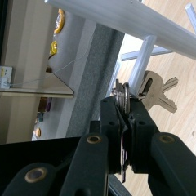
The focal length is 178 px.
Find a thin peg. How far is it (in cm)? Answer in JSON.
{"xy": [142, 64], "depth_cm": 10.8}
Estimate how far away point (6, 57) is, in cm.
141.5
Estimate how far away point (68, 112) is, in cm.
204.6
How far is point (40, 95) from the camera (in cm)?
172.0
